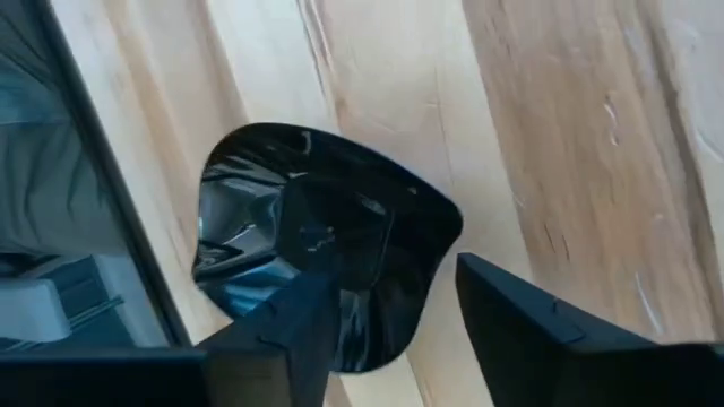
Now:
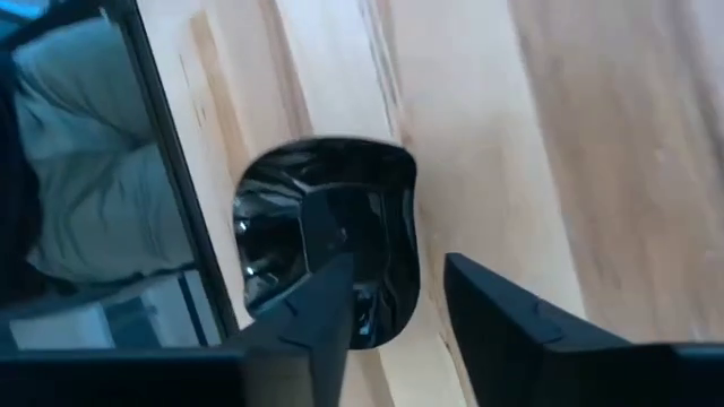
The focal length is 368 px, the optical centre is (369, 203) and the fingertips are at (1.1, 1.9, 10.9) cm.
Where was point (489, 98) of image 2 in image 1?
[426, 48]
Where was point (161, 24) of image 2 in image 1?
out of view
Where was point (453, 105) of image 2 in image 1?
[388, 59]
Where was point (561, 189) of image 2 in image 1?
[507, 152]
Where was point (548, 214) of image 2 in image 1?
[494, 180]
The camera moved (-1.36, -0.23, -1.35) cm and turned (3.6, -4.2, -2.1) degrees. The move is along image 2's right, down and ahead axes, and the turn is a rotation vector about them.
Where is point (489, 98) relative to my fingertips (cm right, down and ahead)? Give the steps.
In image 1: (426, 48)
Lens distortion: small
Without the rotation = (426, 48) rotated by (-3.6, 4.2, 2.1) degrees = (457, 75)
Parallax in x = 457 - 489 = -32 px
Pixels from centre = 457 - 369 = 88 px
Depth = (focal length × move right - pixels from centre × move ahead) / parallax = (368 × (-1.36) - 88 × (-1.35)) / (-32) = (-500.48 - (-118.8)) / (-32) = -381.68 / (-32) = 11.9 cm
Right of the camera = (x - centre x) × depth / focal length = (489 - 369) × 11.9 / 368 = 3.9 cm
Down from the camera = (y - centre y) × depth / focal length = (98 - 203) × 11.9 / 368 = -3.4 cm
From the fingertips = (right, down, depth) - fingertips = (3.9, -3.4, 11.9) - (1.1, 1.9, 10.9) = (2.8, -5.3, 1.0) cm
Would closing now pinch that exact spot? no
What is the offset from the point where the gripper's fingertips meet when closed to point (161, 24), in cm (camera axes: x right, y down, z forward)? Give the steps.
In image 1: out of view, so can't triangulate
Depth ≈ 19.5 cm
Right of the camera ≈ -11.2 cm
Down from the camera ≈ -9.6 cm
From the fingertips = (right, down, depth) - fingertips = (-11.2, -9.6, 19.5) - (1.1, 1.9, 10.9) = (-12.3, -11.5, 8.6) cm
Would closing now pinch that exact spot? no
